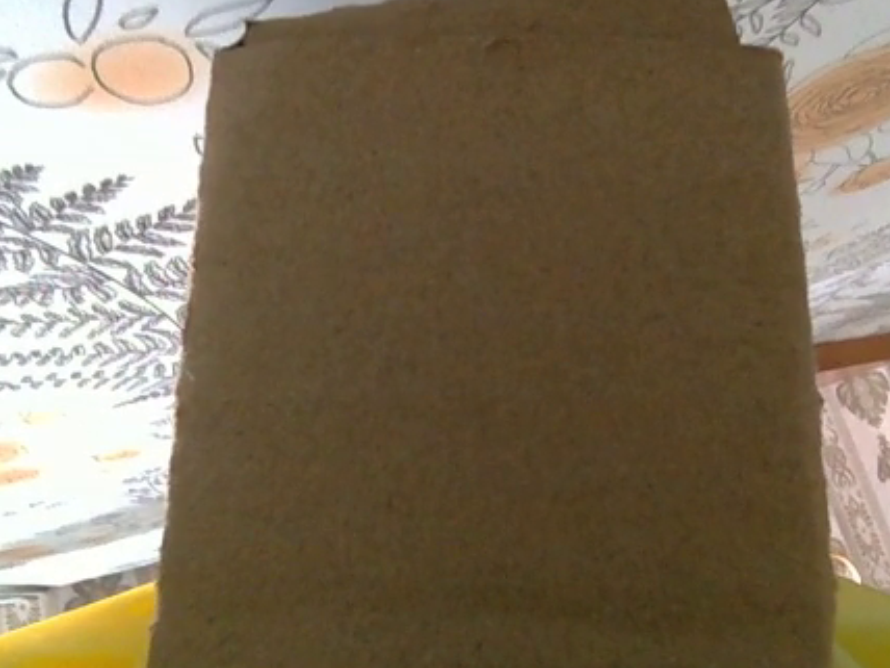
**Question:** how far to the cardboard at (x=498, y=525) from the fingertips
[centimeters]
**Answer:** Roughly 3.6 centimeters.

